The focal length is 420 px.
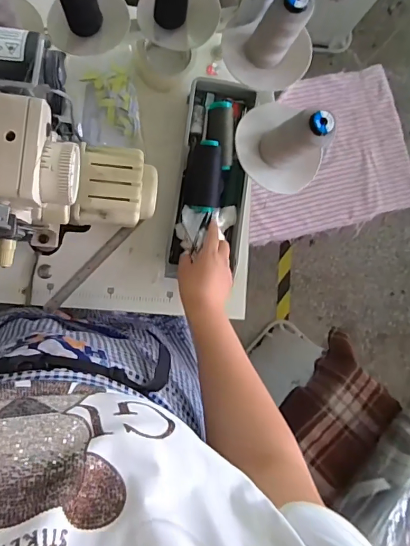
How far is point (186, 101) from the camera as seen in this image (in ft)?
2.308

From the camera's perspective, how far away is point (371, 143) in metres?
1.174

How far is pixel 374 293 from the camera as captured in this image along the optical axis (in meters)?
1.602

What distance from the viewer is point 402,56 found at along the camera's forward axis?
1603 millimetres

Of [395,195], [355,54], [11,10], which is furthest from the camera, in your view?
[355,54]

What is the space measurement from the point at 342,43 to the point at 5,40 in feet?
4.946

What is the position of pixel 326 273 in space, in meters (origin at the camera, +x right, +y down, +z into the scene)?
(0.424, -0.010, 1.581)

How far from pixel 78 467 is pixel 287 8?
0.482 m

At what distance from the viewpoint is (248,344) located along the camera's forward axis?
1.510m

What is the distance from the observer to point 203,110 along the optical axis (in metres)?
0.703

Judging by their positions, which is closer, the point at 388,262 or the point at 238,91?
the point at 238,91

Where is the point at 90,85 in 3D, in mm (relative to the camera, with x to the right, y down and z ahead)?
(-199, -325, 678)

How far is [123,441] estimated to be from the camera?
0.926 feet

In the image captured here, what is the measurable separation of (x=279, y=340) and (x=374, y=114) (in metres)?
0.775

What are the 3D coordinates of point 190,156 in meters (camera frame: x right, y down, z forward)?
(-0.026, -0.198, 0.687)

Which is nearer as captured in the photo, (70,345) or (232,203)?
(70,345)

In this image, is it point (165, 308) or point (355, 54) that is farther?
point (355, 54)

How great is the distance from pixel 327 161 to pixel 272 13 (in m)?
0.743

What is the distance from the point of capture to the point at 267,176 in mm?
554

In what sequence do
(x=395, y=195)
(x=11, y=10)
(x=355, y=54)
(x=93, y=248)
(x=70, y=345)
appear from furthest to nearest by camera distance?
1. (x=355, y=54)
2. (x=395, y=195)
3. (x=93, y=248)
4. (x=11, y=10)
5. (x=70, y=345)

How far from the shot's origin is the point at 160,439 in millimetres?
295

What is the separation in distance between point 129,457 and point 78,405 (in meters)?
0.054

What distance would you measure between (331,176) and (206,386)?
0.828 meters
